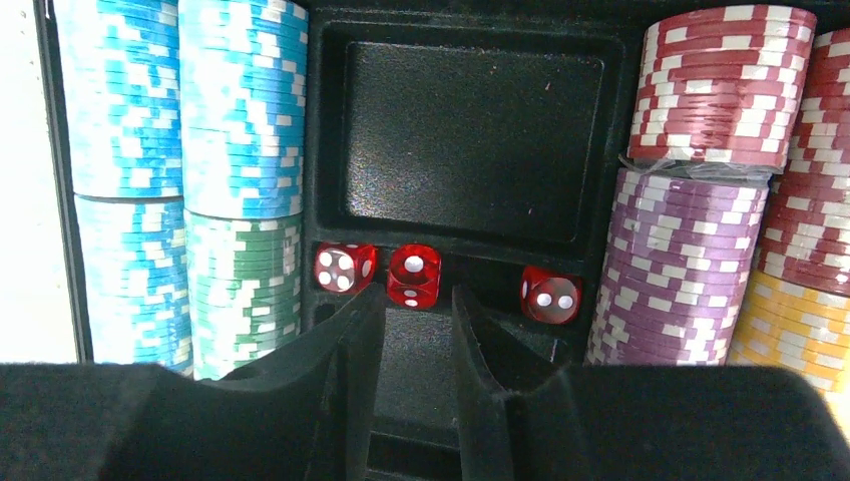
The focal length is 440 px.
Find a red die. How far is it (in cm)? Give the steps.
Location: (414, 261)
Edges: (410, 306), (418, 245)
Span in the image = sqrt((418 - 410)^2 + (306 - 245)^2) = 62 px
Physical span: about 2.2 cm
Distance = focal length * physical span / span in the image = 440 * 2.2 / 62 = 15.6 cm
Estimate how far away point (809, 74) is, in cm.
11.8
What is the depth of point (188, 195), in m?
0.14
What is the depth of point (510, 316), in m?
0.16
